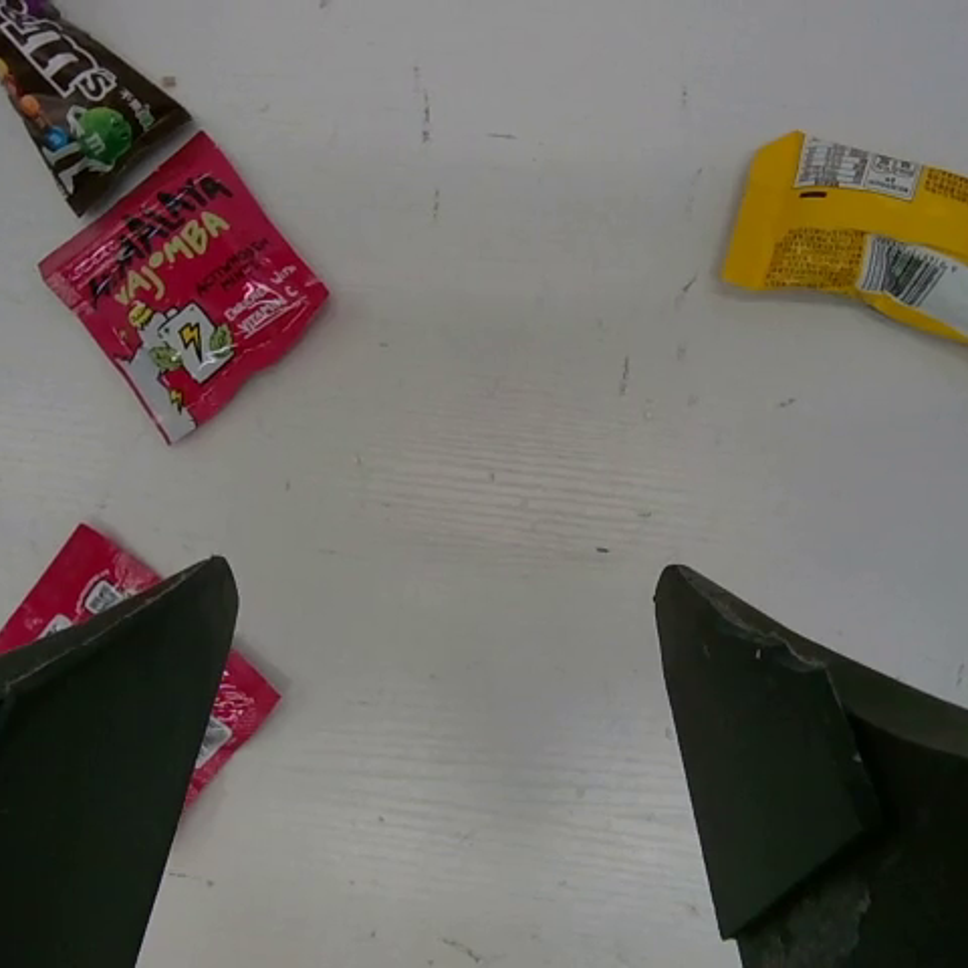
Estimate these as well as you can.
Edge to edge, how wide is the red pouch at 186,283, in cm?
Approximately 8.5 centimeters.
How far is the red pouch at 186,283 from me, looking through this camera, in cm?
Approximately 31.5 centimeters.
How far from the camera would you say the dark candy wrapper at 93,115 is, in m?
Approximately 0.313 meters.
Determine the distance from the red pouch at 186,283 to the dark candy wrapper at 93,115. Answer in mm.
Approximately 77 millimeters.
